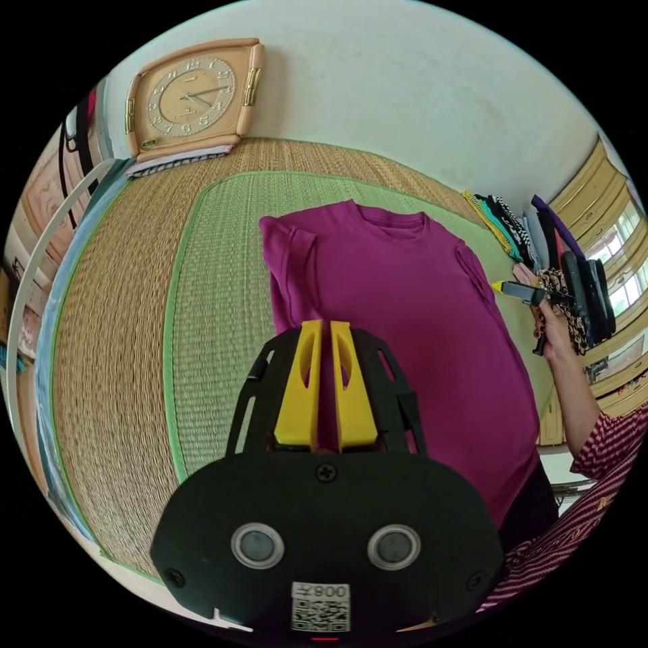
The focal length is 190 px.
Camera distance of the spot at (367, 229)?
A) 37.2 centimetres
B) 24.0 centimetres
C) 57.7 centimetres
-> A)
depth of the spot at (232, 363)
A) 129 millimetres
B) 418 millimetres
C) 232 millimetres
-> C)
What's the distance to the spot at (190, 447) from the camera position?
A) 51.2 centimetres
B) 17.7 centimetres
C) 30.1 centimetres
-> B)
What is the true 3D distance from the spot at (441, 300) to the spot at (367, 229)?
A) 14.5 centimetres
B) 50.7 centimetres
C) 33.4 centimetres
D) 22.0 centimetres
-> D)
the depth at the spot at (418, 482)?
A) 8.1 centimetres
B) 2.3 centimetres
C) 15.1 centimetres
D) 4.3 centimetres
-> D)
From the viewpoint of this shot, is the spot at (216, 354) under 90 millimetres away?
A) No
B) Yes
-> A)
